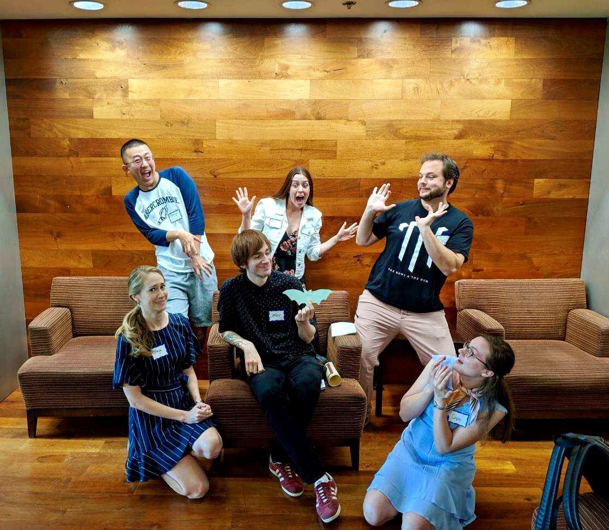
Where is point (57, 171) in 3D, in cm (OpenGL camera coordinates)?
(-174, 66, -411)

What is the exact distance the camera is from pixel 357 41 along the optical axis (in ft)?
12.8

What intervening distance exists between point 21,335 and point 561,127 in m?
4.13

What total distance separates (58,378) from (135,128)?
174cm

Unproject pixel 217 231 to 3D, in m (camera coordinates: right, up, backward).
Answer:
(-0.62, 0.24, -4.16)

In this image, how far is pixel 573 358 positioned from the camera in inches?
144

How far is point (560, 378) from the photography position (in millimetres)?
3412

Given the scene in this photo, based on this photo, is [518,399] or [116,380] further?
[518,399]

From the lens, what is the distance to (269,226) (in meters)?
3.76

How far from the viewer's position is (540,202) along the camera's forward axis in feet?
13.5

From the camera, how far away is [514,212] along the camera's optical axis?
13.5 ft

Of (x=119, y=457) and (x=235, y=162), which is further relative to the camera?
(x=235, y=162)

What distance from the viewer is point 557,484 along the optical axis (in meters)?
1.99

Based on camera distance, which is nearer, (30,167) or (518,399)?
(518,399)

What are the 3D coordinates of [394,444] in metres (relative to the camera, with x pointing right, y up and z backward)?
(0.54, -1.07, -3.49)

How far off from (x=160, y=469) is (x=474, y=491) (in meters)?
1.55

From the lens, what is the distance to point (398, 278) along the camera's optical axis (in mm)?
3469

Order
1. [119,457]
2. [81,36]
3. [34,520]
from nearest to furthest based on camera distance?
1. [34,520]
2. [119,457]
3. [81,36]

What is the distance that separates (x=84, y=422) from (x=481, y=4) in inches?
141

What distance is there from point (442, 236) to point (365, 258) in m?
0.88

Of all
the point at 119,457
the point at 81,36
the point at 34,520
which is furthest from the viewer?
the point at 81,36

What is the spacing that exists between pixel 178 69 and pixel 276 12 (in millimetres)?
757

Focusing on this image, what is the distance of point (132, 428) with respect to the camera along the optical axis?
2965 mm
